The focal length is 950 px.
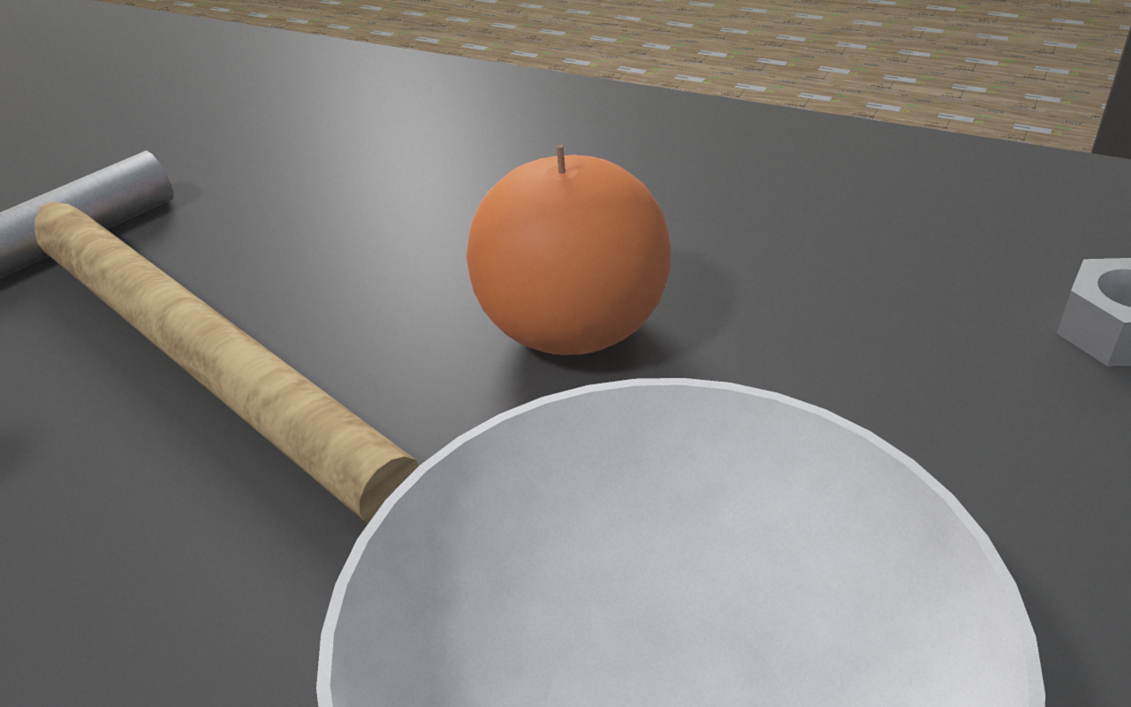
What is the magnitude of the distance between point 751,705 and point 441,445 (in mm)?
141

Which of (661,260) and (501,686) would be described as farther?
(661,260)

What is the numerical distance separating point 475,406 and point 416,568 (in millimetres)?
103

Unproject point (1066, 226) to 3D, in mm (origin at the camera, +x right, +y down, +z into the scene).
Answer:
(217, -55, 412)

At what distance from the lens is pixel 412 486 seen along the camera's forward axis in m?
0.254

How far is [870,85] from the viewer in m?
2.526

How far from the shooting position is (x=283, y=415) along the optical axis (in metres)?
0.320

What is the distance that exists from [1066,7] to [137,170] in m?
3.055

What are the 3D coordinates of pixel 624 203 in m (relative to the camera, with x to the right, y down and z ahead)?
(0.020, -0.052, 0.331)

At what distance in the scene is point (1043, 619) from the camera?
0.267 meters

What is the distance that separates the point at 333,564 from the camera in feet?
0.985

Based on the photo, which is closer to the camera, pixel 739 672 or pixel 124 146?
pixel 739 672

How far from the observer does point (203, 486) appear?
0.330 meters

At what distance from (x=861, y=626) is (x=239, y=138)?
43.1cm

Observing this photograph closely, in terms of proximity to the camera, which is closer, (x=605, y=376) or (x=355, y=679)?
(x=355, y=679)

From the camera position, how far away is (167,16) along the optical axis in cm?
69.8

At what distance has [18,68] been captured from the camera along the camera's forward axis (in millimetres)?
640
